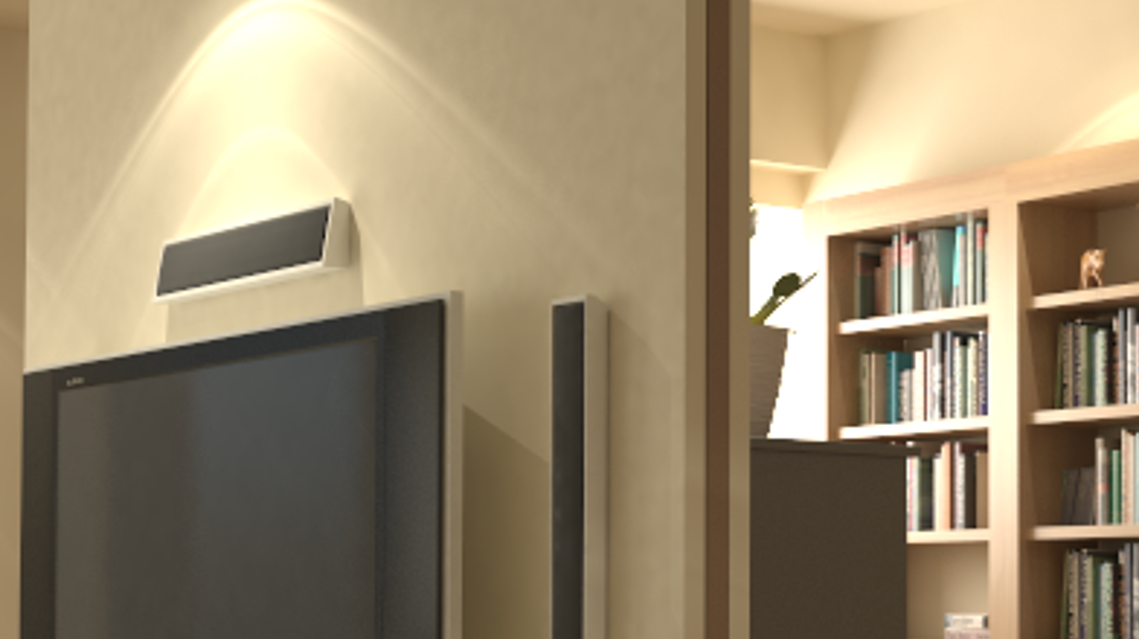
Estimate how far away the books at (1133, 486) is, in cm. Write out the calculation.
Edge pixels: (1135, 451), (1135, 522)
Actual size ≈ 18.1 cm
Size in pixels = 522 - 451 = 71 px
Focal length ≈ 2580 px
Distance = focal length · actual size / size in pixels = 2580 · 18.1 / 71 = 657.7 cm
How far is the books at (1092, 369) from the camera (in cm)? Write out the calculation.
Edge pixels: (1093, 323), (1098, 406)
Actual size ≈ 21.5 cm
Size in pixels = √((1098 - 1093)² + (406 - 323)²) = 83 px
Distance = focal length · actual size / size in pixels = 2580 · 21.5 / 83 = 668.3 cm
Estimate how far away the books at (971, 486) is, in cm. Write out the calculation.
Edge pixels: (971, 443), (974, 529)
Actual size ≈ 23.7 cm
Size in pixels = √((974 - 971)² + (529 - 443)²) = 86 px
Distance = focal length · actual size / size in pixels = 2580 · 23.7 / 86 = 711.0 cm
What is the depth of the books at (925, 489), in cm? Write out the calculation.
Edge pixels: (928, 447), (928, 532)
Actual size ≈ 23.8 cm
Size in pixels = 532 - 447 = 85 px
Distance = focal length · actual size / size in pixels = 2580 · 23.8 / 85 = 722.4 cm
